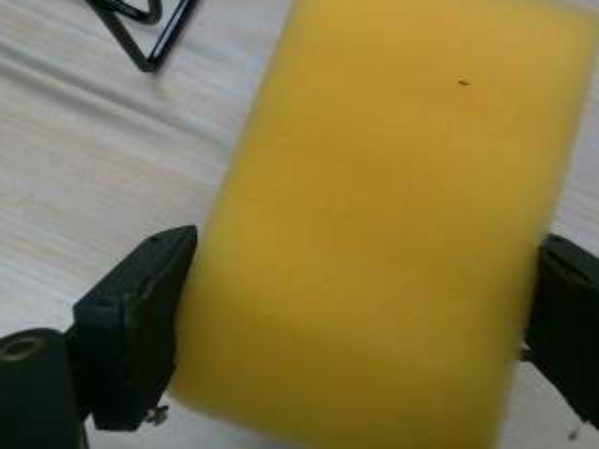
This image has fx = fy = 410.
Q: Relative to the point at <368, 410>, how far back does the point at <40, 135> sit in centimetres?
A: Close to 6.2 cm.
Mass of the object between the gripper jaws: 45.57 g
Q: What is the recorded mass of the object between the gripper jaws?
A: The recorded mass of the object is 45.57 g.
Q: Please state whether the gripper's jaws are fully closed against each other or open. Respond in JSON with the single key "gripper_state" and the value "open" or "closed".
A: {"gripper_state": "open"}
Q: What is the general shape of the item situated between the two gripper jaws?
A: The item has a roughly rectangular, block-like shape.
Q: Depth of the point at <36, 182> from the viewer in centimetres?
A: Close to 14.1 cm.
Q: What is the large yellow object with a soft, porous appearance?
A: It is a sponge.
